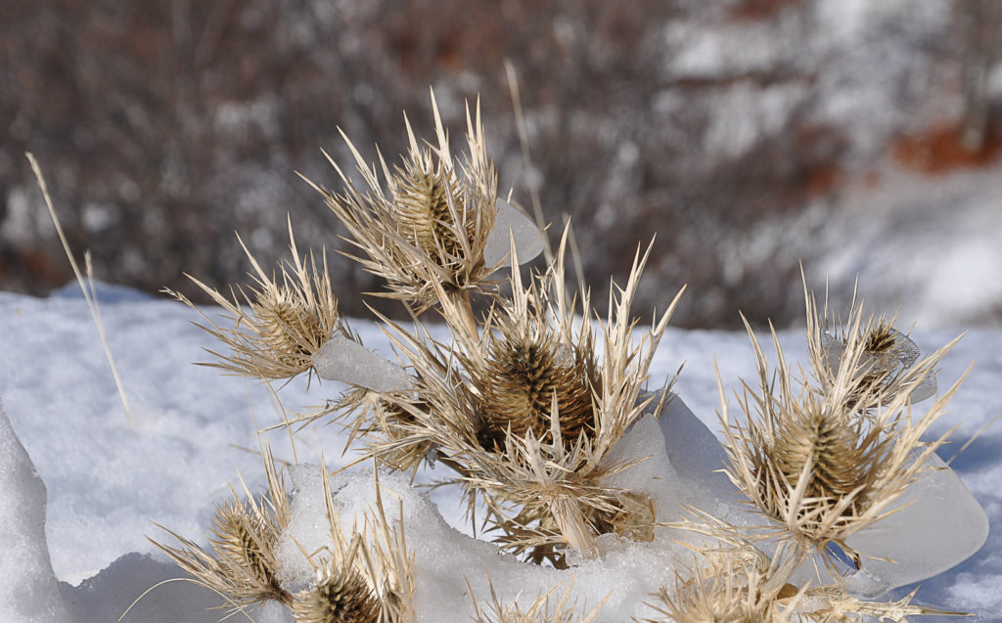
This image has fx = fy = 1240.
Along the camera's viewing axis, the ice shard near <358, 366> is 341 millimeters out.
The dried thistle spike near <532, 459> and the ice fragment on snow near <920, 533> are 105 millimeters apart.
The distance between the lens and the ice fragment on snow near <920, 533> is 314 millimeters.
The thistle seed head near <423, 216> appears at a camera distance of 327 millimeters.
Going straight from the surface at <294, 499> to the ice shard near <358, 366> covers 42 millimeters.
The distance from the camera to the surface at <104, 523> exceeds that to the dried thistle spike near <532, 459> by 138 millimeters.
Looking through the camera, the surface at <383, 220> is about 332 millimeters away.
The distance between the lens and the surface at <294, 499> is 345 millimeters.
